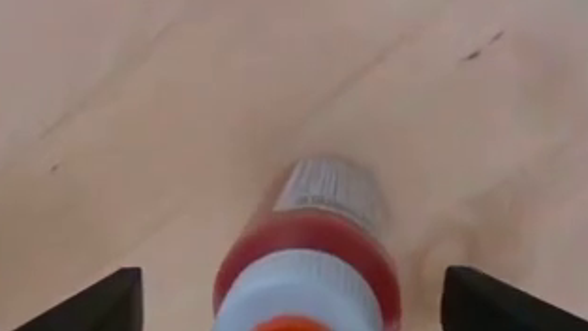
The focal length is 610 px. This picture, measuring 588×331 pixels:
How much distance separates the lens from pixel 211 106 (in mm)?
184

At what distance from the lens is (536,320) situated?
0.08 meters

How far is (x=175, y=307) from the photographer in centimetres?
19.5

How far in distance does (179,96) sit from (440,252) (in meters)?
0.09

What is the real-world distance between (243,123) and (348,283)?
9.5 centimetres

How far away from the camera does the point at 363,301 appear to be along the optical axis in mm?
97

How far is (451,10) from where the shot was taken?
0.18 m

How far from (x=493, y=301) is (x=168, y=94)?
0.406 ft

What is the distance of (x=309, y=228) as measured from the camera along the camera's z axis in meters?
0.11

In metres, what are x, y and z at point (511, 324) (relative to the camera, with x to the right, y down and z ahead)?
(0.027, 0.020, 0.081)

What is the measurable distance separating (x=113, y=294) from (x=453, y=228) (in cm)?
12.2

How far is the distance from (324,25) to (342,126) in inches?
1.17

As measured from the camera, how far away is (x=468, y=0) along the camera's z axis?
6.91 inches

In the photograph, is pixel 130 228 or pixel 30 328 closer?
pixel 30 328

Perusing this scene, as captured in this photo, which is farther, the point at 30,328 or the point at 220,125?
the point at 220,125

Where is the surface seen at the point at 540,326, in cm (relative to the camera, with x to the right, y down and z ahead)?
(3.1, 2.0, 8.0)

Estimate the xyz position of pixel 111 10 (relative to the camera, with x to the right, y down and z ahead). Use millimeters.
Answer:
(-56, -47, 182)

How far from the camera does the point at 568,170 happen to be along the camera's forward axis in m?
0.18

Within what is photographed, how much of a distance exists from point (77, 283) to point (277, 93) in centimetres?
9.2

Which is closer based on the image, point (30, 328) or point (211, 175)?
point (30, 328)

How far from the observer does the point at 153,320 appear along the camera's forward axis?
197 mm
